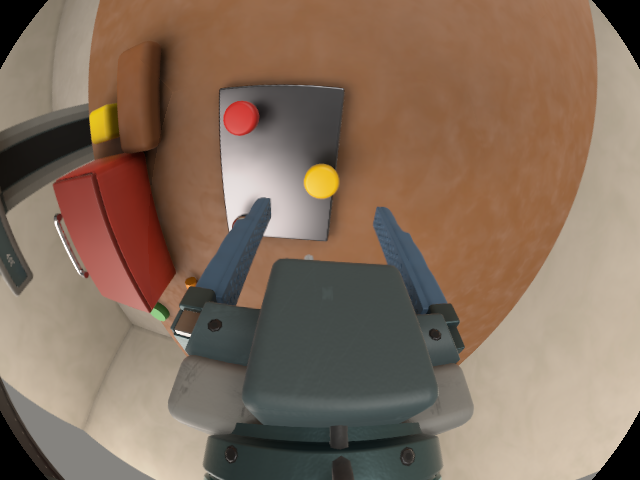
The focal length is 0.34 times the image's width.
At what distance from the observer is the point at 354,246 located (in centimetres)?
28.9

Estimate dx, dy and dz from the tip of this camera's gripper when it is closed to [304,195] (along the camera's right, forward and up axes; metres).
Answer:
(-0.020, 0.071, 0.027)

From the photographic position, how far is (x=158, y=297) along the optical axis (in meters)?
0.27

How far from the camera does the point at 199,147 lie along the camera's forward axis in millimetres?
216

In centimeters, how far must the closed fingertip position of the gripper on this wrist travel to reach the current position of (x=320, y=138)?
8.8

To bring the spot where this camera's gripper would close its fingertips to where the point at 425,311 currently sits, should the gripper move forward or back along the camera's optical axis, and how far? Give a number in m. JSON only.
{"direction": "back", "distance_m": 0.086}

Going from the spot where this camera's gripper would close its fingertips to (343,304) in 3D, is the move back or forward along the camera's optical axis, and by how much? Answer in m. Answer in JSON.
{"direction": "back", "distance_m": 0.127}

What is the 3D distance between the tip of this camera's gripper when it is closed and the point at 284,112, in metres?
0.11

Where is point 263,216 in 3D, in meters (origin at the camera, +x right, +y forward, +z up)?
(-0.038, 0.143, 0.016)

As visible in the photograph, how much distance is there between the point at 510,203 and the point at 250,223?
1.169 ft

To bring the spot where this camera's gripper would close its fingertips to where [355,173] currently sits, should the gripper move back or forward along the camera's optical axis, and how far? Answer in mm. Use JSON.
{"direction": "forward", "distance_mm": 68}

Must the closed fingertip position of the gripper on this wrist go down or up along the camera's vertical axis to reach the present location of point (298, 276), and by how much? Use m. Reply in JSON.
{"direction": "down", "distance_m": 0.030}

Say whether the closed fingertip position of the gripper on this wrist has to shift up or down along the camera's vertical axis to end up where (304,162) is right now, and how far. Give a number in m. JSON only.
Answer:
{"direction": "up", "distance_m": 0.059}

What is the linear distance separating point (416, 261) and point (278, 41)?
0.776ft

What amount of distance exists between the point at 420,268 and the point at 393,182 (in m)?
0.16

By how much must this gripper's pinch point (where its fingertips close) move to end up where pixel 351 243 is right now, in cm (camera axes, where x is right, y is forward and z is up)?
(3.9, 12.0, -2.7)

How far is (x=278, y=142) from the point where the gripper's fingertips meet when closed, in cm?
9.8

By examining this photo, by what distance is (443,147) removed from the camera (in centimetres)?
21.1

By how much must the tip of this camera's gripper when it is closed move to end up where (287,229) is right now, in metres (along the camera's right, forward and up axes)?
(-0.042, 0.096, -0.009)

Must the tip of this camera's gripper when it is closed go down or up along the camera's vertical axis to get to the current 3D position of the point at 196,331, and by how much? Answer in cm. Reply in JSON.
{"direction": "down", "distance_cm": 4.9}
